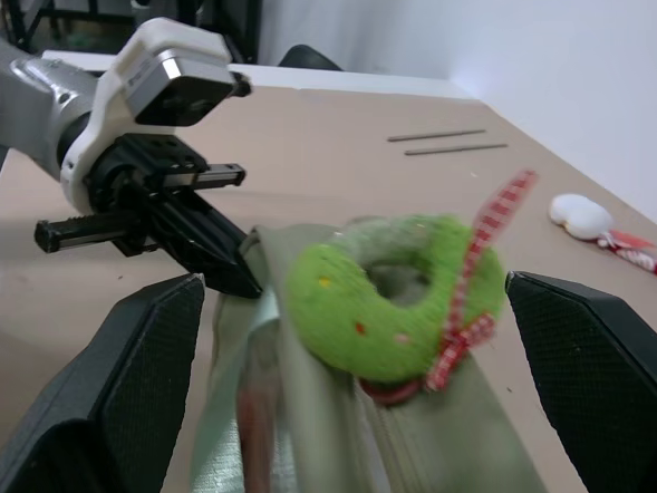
**Question:** Which sits further from the lens, the green plush keychain at (x=392, y=299) or pixel (x=224, y=95)?
**Answer:** pixel (x=224, y=95)

**Question:** Which sits further from the lens, pixel (x=201, y=116) or pixel (x=298, y=456)?
**Answer:** pixel (x=201, y=116)

**Question:** Which sits further from the lens, pixel (x=291, y=365) or pixel (x=157, y=221)?
**Answer:** pixel (x=157, y=221)

